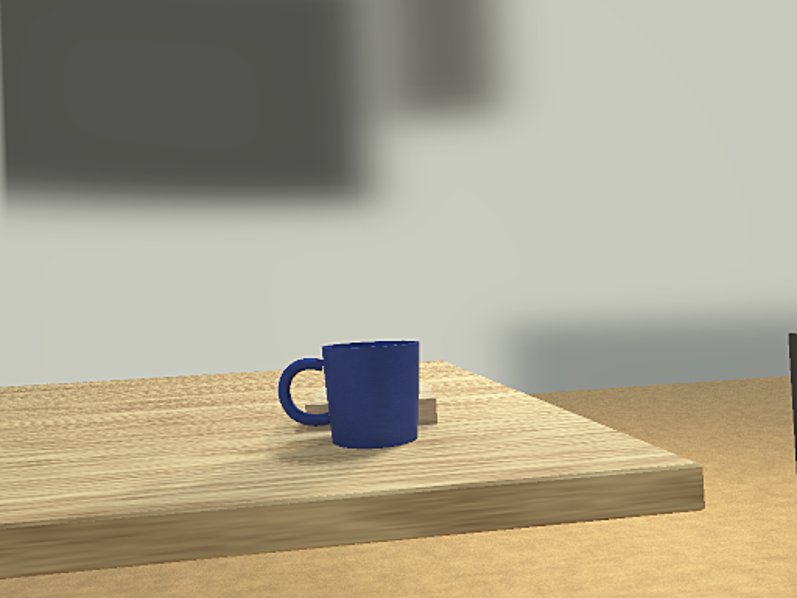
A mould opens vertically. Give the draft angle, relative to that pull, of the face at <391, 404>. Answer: approximately 4 deg
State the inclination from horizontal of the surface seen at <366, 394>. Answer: approximately 86 deg
